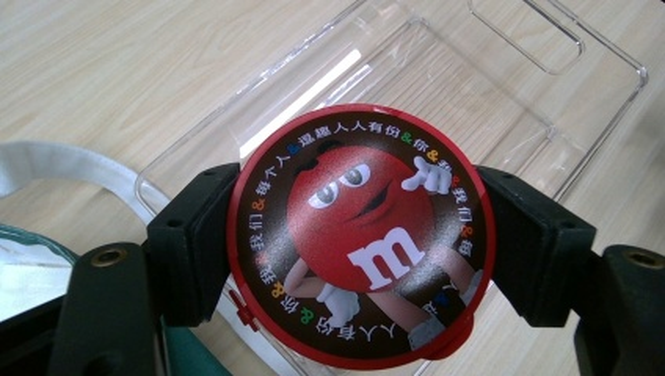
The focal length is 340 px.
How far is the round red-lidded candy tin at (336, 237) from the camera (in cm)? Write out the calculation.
Actual size ≈ 5.6 cm
Endpoints: (228, 237), (493, 237)
Size in the image = 493 − 228 = 265 px
Depth = focal length × actual size / size in the image = 340 × 5.6 / 265 = 7.2 cm
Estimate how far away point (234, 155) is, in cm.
25.3
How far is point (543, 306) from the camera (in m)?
0.072
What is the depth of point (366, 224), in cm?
7.0
